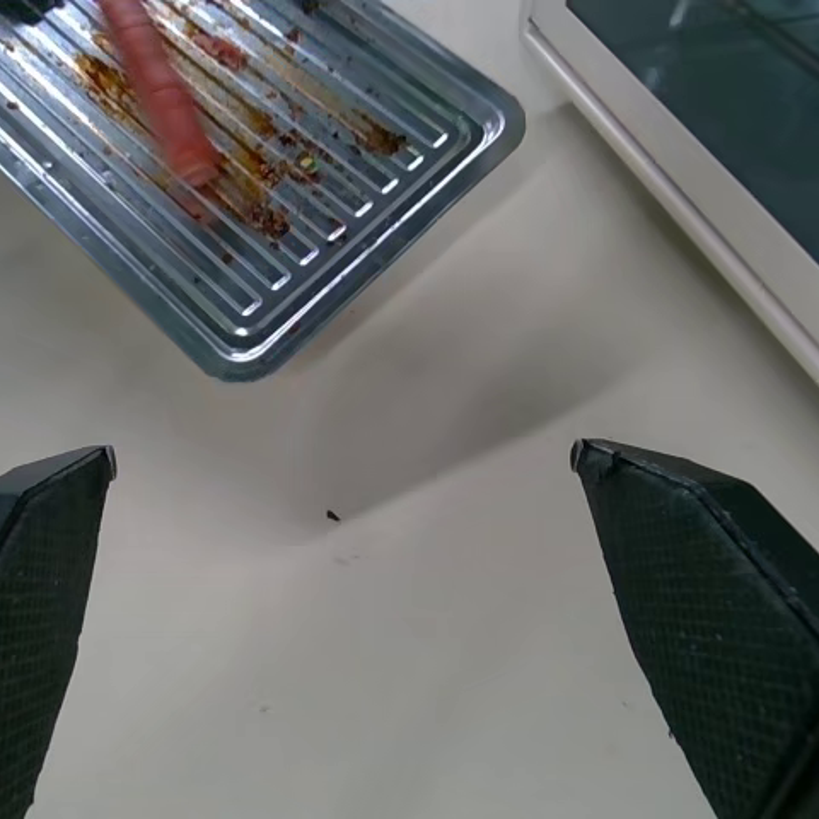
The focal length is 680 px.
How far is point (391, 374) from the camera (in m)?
0.232
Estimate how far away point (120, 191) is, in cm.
22.5
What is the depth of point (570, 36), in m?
0.262
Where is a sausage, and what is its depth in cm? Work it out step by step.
Pixel: (162, 94)
Endpoints: (139, 98), (181, 79)
Span in pixels = √((181 - 139)² + (98 - 79)²) = 46 px
Real span ≈ 1.5 cm
Distance from the camera = focal length × real span / span in pixels = 680 × 1.5 / 46 = 22.2 cm
